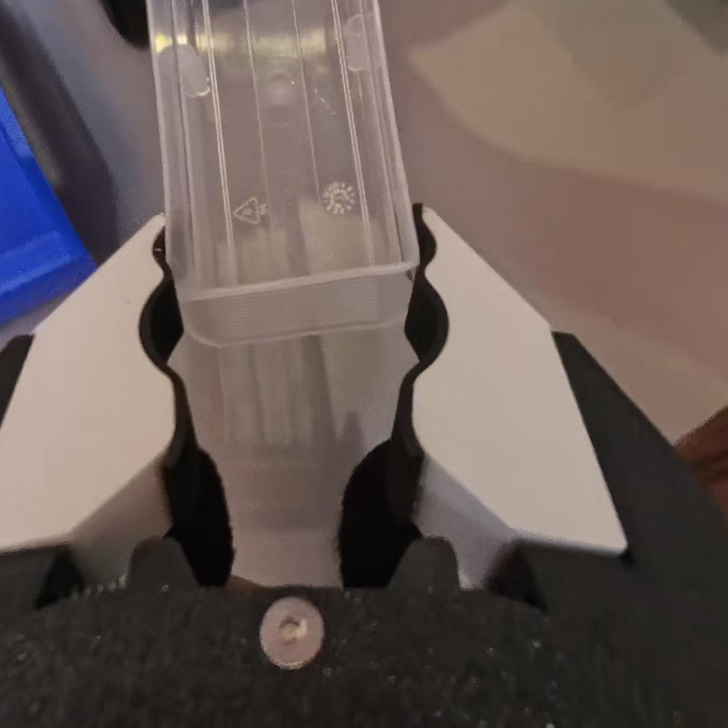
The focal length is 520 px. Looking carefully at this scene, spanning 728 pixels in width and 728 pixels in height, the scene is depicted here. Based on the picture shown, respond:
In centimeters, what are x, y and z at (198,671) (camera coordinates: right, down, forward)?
(-1.6, 2.7, 5.1)

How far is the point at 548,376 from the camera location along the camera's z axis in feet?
0.29

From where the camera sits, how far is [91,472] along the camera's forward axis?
0.224 feet

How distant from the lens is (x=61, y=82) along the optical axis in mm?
238

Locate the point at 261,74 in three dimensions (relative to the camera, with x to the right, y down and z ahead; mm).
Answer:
(-31, -87, 141)

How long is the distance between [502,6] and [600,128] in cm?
9.5

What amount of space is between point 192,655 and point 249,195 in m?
0.12

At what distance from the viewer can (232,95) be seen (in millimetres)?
140

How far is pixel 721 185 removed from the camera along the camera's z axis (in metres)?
0.30

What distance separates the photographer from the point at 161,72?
4.36 inches

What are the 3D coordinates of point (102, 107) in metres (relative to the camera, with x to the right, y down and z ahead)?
(-0.139, -0.135, 0.241)

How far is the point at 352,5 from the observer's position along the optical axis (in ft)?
0.45

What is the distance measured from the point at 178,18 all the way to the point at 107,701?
0.499 feet

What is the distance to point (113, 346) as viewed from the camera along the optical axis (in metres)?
0.09

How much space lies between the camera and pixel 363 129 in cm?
13.8
